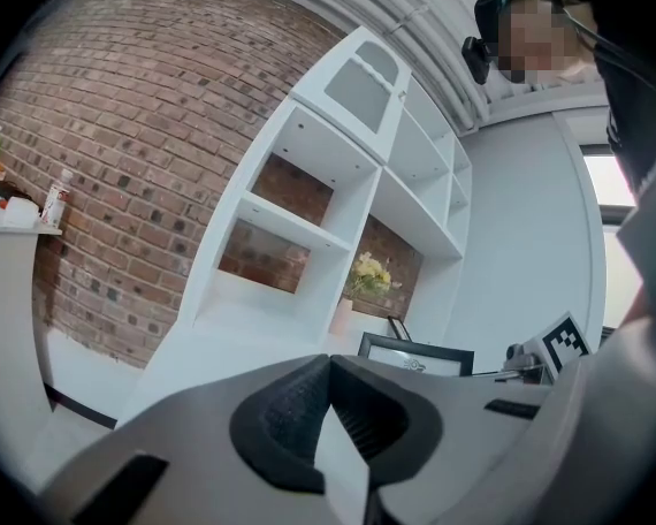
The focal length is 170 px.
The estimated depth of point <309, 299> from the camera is 48 centimetres.
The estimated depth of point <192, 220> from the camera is 47 centimetres.
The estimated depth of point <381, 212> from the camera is 69 centimetres.
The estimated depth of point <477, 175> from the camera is 109 centimetres.
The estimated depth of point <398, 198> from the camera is 54 centimetres.
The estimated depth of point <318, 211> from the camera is 69 centimetres.
